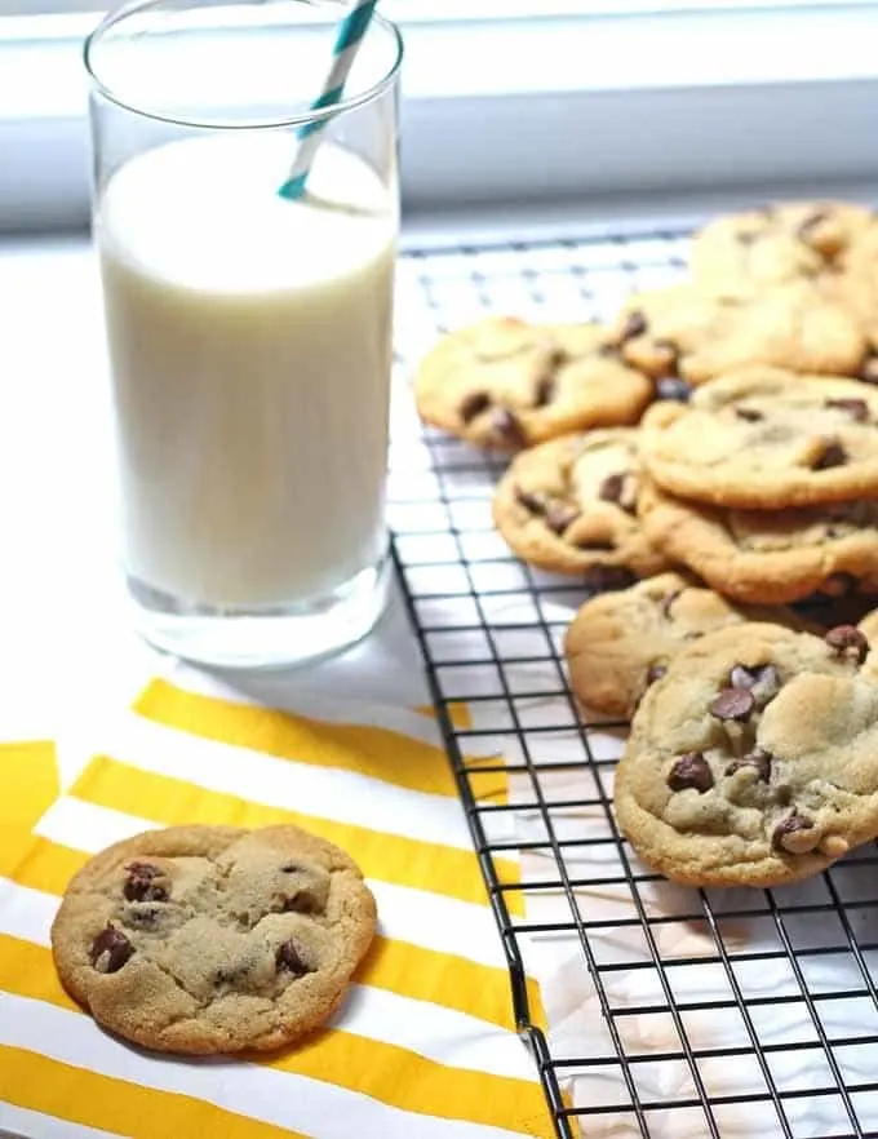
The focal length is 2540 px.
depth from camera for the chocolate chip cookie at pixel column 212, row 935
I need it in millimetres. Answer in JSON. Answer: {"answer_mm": 571}
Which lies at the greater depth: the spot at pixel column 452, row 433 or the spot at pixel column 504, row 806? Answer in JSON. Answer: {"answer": "spot at pixel column 452, row 433"}
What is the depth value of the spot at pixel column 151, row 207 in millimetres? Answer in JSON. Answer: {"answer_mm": 596}
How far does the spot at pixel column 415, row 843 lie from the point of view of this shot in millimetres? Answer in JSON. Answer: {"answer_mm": 608}
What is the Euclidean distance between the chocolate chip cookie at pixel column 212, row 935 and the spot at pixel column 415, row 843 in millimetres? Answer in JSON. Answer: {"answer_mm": 61}
